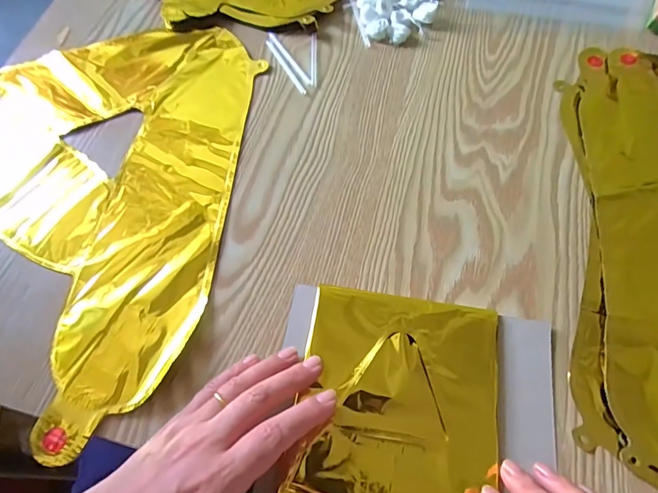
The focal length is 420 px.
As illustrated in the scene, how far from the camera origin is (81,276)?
0.337 metres

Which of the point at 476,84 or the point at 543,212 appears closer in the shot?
the point at 543,212

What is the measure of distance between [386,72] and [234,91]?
156 mm

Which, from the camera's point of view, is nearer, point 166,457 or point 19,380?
point 166,457

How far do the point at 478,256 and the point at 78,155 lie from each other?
37.0 centimetres

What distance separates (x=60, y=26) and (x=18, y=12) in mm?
92

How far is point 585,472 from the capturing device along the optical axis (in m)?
0.279

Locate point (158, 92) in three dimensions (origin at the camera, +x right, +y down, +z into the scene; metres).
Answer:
(-0.170, -0.154, 0.424)

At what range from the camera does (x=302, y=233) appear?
1.169ft

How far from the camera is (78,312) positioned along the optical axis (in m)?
0.322

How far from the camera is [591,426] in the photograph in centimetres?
29.1

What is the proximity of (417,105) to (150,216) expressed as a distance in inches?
10.62

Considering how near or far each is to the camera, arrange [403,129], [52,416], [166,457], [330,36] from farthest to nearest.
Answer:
[330,36] > [403,129] > [52,416] > [166,457]

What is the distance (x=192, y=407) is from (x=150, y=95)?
1.012ft

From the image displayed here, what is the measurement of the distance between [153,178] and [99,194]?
4.8cm

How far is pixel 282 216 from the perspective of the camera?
1.194ft

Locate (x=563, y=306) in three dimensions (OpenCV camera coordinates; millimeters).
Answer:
(181, 46, 328)

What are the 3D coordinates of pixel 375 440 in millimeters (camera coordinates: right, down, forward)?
(31, 127, 276)

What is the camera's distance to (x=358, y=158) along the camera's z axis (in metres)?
0.390

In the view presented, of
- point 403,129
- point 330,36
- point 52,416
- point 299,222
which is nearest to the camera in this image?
point 52,416

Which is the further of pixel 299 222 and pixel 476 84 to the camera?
pixel 476 84

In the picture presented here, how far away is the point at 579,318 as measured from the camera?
0.325 metres

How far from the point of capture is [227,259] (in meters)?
0.344
